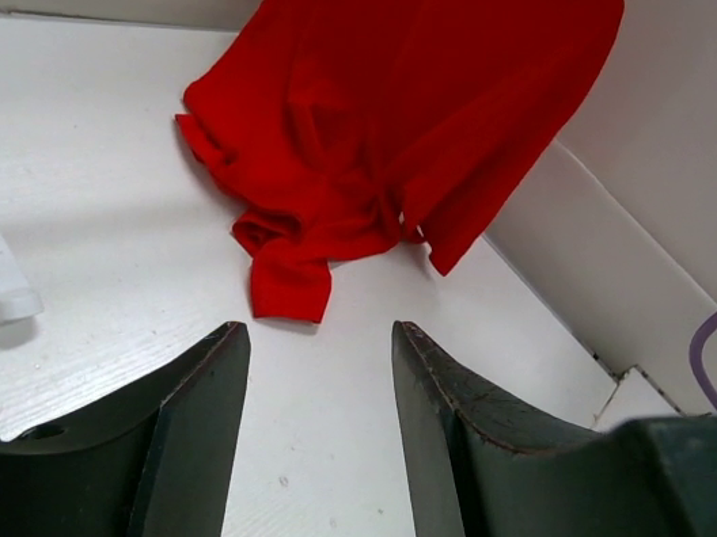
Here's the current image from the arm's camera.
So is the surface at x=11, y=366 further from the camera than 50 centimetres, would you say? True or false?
False.
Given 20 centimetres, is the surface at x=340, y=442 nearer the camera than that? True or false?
False.
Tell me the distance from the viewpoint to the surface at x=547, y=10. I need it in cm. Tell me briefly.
The depth at the surface at x=547, y=10 is 48.0 centimetres.
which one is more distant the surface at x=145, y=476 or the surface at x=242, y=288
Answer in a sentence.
Comparing the surface at x=145, y=476 with the surface at x=242, y=288, the object at greater depth is the surface at x=242, y=288.
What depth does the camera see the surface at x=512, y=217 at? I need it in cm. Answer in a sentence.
Relative to the camera, the surface at x=512, y=217 sits at a depth of 78.0 centimetres.
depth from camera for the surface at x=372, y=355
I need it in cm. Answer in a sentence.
Relative to the camera, the surface at x=372, y=355 sits at a depth of 50.2 centimetres.
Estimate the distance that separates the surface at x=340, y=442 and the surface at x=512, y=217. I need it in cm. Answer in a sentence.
The distance separating the surface at x=340, y=442 and the surface at x=512, y=217 is roughly 47.9 centimetres.
